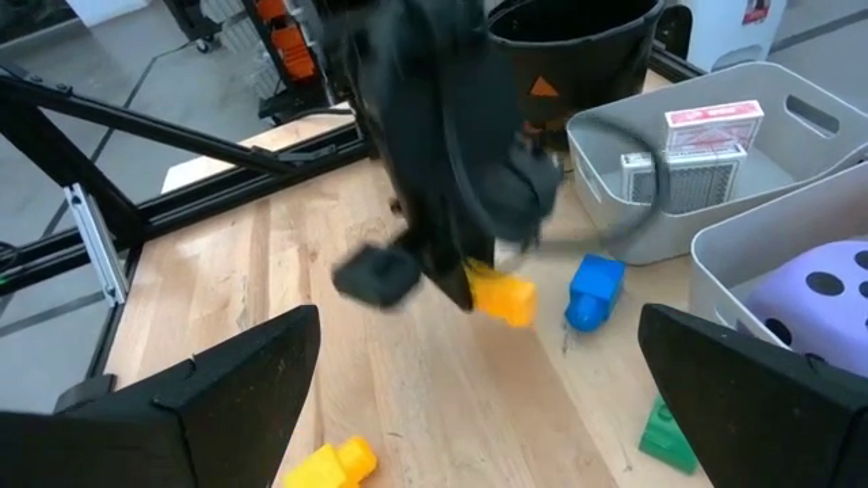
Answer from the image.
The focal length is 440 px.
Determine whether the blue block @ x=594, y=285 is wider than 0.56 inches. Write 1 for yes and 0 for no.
1
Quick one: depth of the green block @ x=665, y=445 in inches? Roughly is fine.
I'd estimate 11 inches.
